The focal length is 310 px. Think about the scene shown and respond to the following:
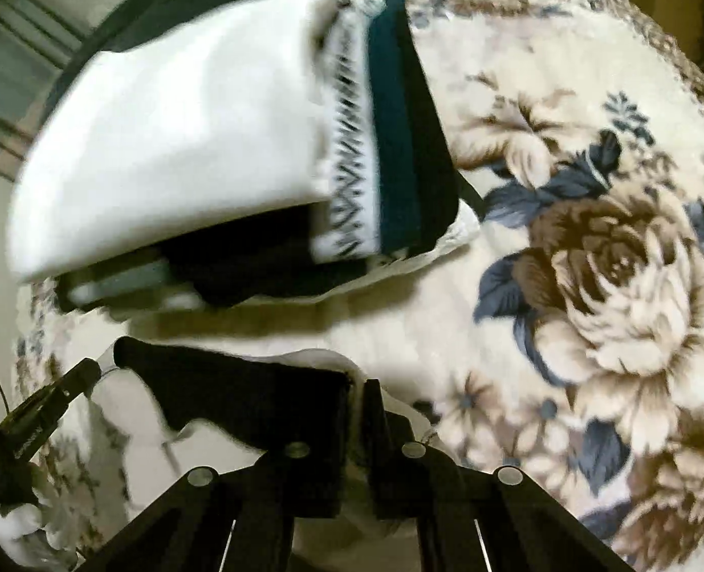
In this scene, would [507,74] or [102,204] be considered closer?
[102,204]

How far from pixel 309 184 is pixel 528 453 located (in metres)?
0.188

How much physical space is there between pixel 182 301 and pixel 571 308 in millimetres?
238

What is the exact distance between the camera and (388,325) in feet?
0.684

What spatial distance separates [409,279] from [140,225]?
167 mm

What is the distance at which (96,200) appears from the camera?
103mm

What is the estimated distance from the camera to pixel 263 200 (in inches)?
3.93

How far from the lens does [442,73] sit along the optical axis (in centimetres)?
26.4

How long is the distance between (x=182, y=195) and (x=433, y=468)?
0.396 ft

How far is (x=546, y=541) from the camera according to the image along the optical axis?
0.040 m

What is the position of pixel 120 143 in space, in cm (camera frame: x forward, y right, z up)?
(9.8, -10.0, 6.5)

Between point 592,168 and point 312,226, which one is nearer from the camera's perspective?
point 312,226

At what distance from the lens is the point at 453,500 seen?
2.26 inches

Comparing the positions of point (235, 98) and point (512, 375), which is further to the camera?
point (512, 375)

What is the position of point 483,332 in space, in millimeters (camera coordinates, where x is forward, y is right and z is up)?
(184, 83, -29)

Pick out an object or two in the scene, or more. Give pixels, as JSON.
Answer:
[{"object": "black garment", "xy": [250, 394]}]

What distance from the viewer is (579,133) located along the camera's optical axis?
198 mm

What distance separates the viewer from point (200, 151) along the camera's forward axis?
0.312ft
